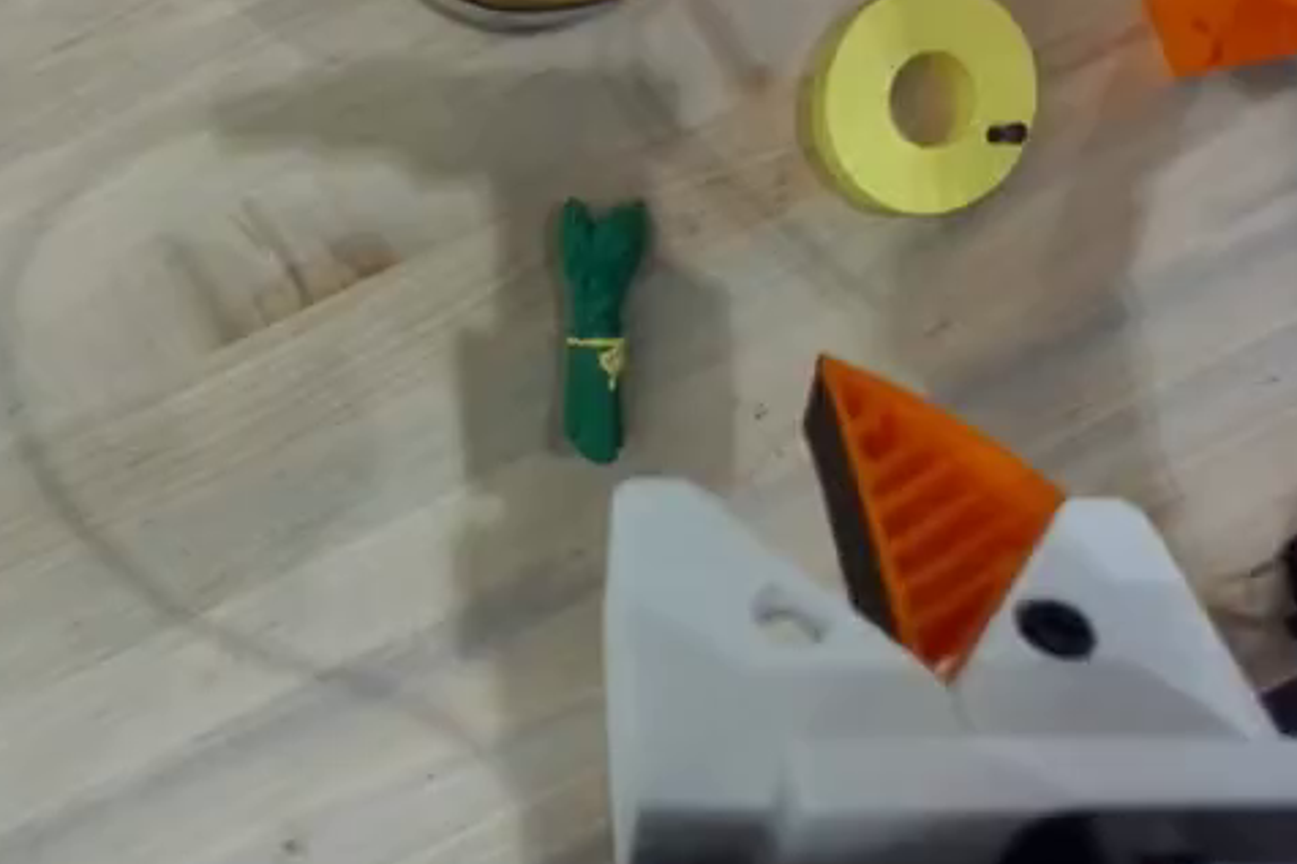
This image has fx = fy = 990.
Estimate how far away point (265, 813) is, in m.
0.397
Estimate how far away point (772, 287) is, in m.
0.416
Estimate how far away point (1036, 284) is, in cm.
43.3
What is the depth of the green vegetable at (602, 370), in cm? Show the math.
Actual span ≈ 10.1 cm
Opposite edges: (602, 211), (602, 461)
Span in the image = 461 − 211 = 250 px
Distance = focal length × actual span ÷ span in the image = 990 × 10.1 ÷ 250 = 40.0 cm
